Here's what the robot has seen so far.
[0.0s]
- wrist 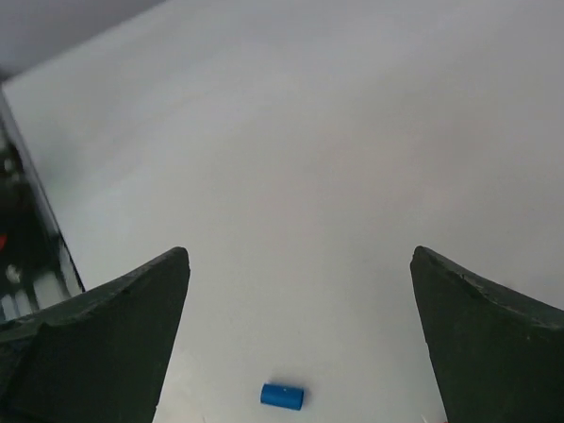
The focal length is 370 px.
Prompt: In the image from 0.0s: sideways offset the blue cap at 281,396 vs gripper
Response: About 1.6 cm to the left.

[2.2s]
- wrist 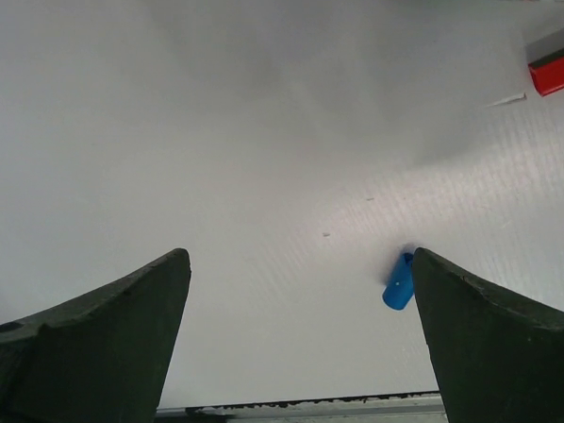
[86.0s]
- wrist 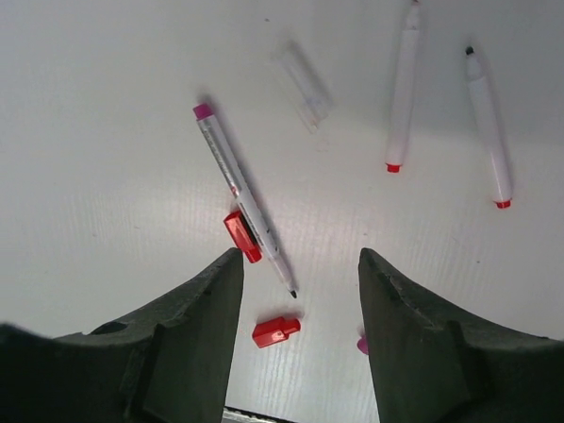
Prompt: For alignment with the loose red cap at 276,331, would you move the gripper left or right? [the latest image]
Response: Left, that's it.

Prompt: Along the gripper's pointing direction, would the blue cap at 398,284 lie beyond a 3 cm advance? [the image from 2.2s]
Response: No

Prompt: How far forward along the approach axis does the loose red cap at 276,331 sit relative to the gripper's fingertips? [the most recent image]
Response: The loose red cap at 276,331: 1.4 cm.

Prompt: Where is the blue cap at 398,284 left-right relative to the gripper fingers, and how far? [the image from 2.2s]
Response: 5.5 cm to the right or so.

